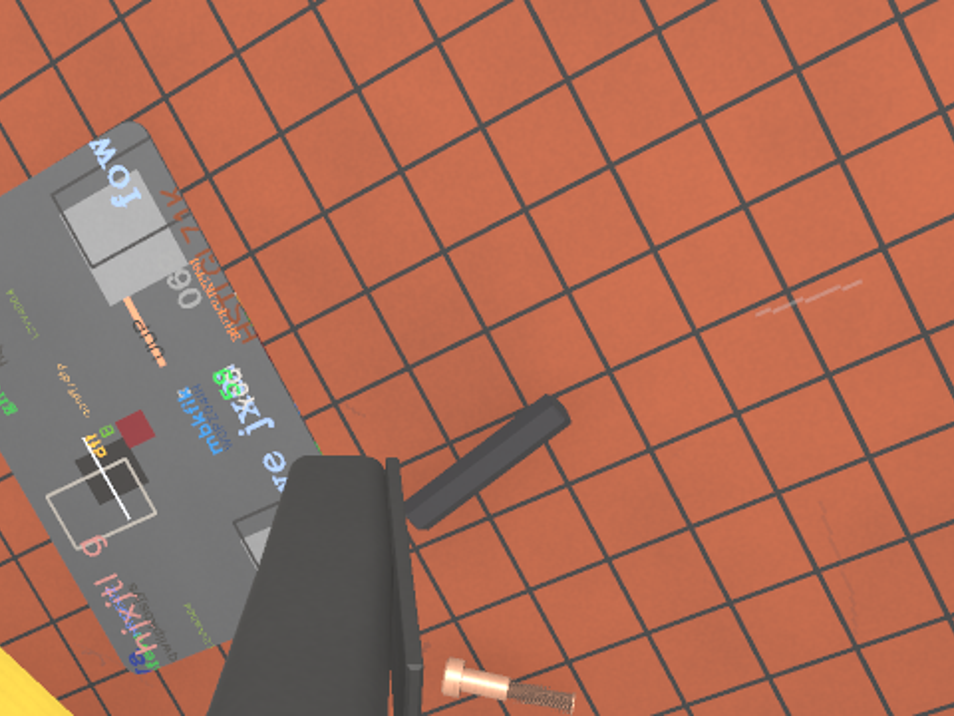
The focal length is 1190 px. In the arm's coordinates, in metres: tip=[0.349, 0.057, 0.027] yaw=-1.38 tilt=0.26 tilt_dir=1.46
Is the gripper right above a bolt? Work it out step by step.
Bolt: pixel (501, 687)
Where the gripper would land: (738, 364)
Gap right in the image ≈ -0.031 m
Gap up in the image ≈ -0.057 m
Image right, in the arm's axes = (cos(yaw), sin(yaw)) = (cos(-1.38), sin(-1.38)) = (0.190, -0.982)
Image up, in the arm's axes = (-sin(yaw), cos(yaw)) = (0.982, 0.190)
Move = gap right × image right + gap up × image up = -0.031 × (0.190, -0.982) + (-0.057) × (0.982, 0.190) = (-0.062, 0.020) m
Target = tip + move = (0.349, 0.057) + (-0.062, 0.020) = (0.287, 0.077) m
Distance to move = √((-0.062)² + 0.020²) = 0.065 m
Lined up (within 0.02 m)? 0.065 ≥ 0.02, so no
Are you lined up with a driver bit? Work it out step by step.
Driver bit: pixel (487, 462)
Where the gripper would land: (738, 364)
Gap right in the image ≈ -0.036 m
Gap up in the image ≈ -0.017 m
Image right, in the arm's axes = (cos(yaw), sin(yaw)) = (cos(-1.38), sin(-1.38)) = (0.190, -0.982)
Image up, in the arm's axes = (-sin(yaw), cos(yaw)) = (0.982, 0.190)
Move = gap right × image right + gap up × image up = -0.036 × (0.190, -0.982) + (-0.017) × (0.982, 0.190) = (-0.024, 0.032) m
Target = tip + move = (0.349, 0.057) + (-0.024, 0.032) = (0.325, 0.089) m
Distance to move = √((-0.024)² + 0.032²) = 0.040 m
Lined up (within 0.02 m)? 0.040 ≥ 0.02, so no
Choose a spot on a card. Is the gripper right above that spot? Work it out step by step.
Card: pixel (120, 388)
Where the gripper would land: (738, 364)
Gap right in the image ≈ -0.099 m
Gap up in the image ≈ -0.013 m
Image right, in the arm's axes = (cos(yaw), sin(yaw)) = (cos(-1.38), sin(-1.38)) = (0.190, -0.982)
Image up, in the arm's axes = (-sin(yaw), cos(yaw)) = (0.982, 0.190)
Move = gap right × image right + gap up × image up = -0.099 × (0.190, -0.982) + (-0.013) × (0.982, 0.190) = (-0.032, 0.095) m
Target = tip + move = (0.349, 0.057) + (-0.032, 0.095) = (0.317, 0.152) m
Distance to move = √((-0.032)² + 0.095²) = 0.100 m
Lined up (within 0.02 m)? 0.100 ≥ 0.02, so no
